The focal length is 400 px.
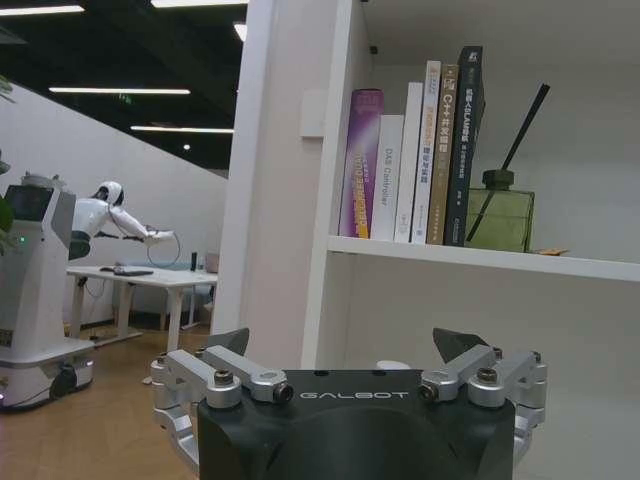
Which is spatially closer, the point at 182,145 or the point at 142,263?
the point at 142,263

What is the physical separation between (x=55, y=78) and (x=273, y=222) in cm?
705.2

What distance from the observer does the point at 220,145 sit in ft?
20.092

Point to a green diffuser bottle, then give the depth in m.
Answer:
[499, 215], 0.532 m

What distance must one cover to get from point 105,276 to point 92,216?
1.862 feet

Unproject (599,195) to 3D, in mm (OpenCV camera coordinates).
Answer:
(446, -78, 618)

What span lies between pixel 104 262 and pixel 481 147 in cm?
400.6

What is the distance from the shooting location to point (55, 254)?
2.242 metres

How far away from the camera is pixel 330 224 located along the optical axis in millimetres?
479

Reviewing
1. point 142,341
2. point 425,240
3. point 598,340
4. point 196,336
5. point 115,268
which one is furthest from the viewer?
point 196,336

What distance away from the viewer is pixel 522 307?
0.635 m

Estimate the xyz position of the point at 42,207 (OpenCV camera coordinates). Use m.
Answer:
(-1.520, -0.205, 2.166)

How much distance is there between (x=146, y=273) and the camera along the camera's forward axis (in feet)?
10.683

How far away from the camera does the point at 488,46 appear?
606 millimetres

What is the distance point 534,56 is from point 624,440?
61.1cm

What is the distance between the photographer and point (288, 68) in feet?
2.474

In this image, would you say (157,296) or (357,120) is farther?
(157,296)

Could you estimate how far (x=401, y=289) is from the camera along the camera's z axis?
678 millimetres
